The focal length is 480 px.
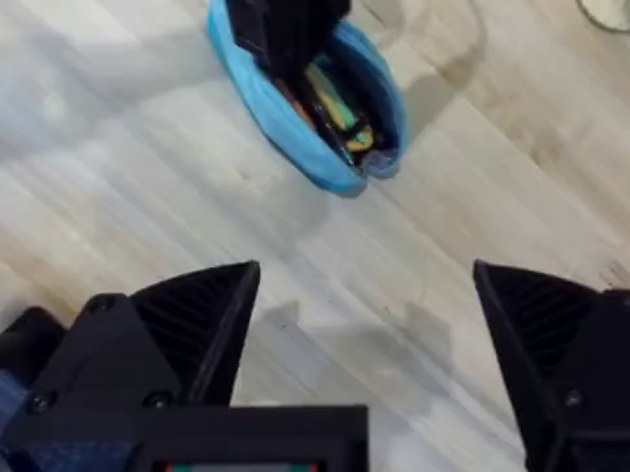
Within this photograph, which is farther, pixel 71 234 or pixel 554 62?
pixel 554 62

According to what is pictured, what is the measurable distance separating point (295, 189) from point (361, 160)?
0.223 ft

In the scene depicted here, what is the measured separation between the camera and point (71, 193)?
442mm

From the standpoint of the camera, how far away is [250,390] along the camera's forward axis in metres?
0.436

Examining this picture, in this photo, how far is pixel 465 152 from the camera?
18.64 inches

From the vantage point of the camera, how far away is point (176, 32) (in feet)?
1.523

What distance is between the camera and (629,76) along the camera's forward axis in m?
0.498

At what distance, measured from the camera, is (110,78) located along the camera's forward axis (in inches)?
17.92

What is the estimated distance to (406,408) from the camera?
1.459 ft

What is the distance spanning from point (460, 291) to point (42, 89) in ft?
1.396

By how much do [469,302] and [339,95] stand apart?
0.767 ft

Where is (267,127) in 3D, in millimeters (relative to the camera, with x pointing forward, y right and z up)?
(412, -40, 92)

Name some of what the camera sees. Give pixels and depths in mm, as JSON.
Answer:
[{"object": "bag", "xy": [263, 97], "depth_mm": 393}]

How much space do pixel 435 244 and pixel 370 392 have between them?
0.153 metres

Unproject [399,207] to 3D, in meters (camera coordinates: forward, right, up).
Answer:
(0.463, 0.083, 0.028)

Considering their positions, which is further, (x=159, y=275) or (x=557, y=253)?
(x=557, y=253)

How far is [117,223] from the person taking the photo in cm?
44.2

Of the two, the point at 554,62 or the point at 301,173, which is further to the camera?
the point at 554,62
